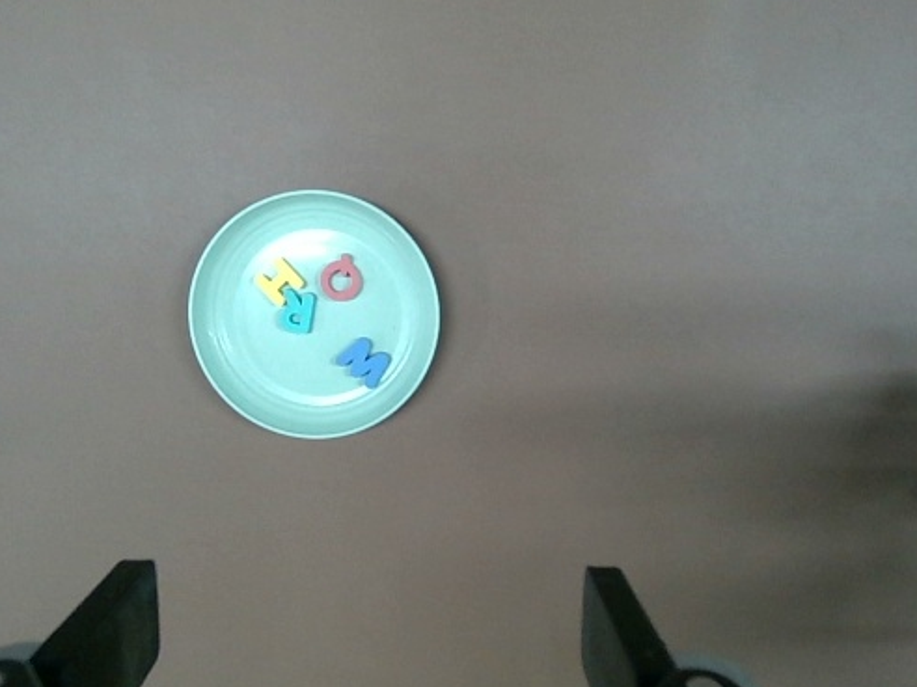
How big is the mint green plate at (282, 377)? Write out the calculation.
Physical span ≈ 20.0 cm
Edge pixels: (189, 314), (438, 314)
Span in the image = 438 − 189 = 249 px
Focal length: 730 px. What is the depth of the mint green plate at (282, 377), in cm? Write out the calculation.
Depth = focal length × physical span / span in the image = 730 × 20.0 / 249 = 58.6 cm
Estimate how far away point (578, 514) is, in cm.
62.9
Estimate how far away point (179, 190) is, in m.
0.59
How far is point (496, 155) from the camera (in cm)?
58.8
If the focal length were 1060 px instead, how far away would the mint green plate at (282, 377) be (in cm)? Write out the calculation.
Depth = focal length × physical span / span in the image = 1060 × 20.0 / 249 = 85.1 cm
